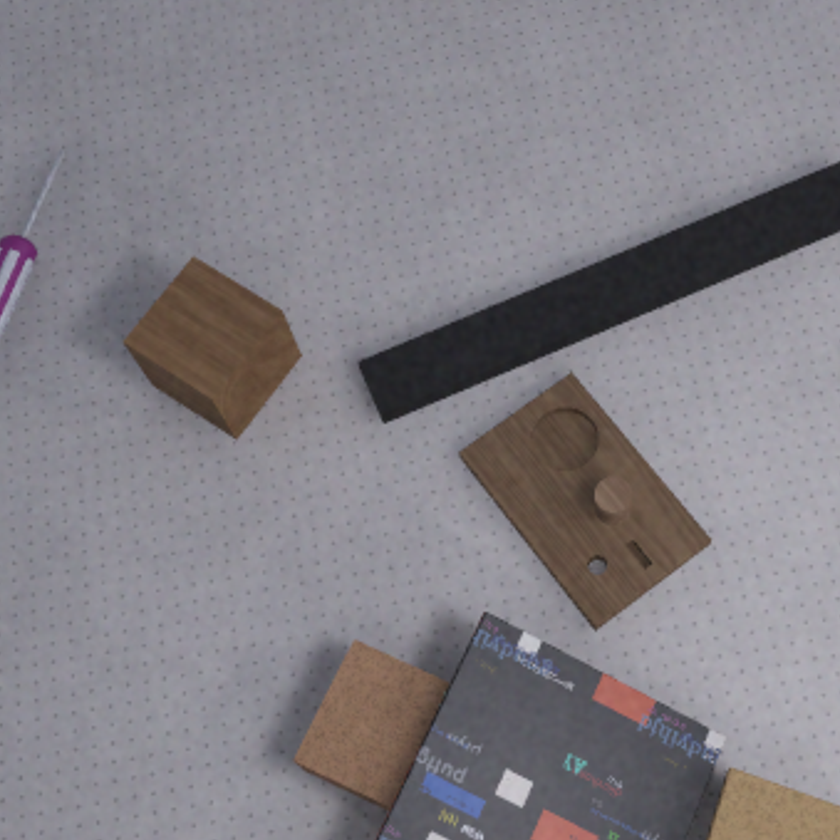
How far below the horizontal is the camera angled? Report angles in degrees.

68°

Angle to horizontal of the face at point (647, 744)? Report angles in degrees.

18°

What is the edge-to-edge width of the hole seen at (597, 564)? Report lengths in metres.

0.010 metres

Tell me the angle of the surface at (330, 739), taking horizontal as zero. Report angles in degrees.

0°

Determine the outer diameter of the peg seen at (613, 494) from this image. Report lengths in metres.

0.018 metres

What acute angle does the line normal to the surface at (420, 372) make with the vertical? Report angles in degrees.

0°

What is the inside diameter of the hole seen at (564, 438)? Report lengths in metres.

0.034 metres

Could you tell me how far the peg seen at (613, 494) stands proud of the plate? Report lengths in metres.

0.020 metres

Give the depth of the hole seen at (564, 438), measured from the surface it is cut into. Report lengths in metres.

0.006 metres

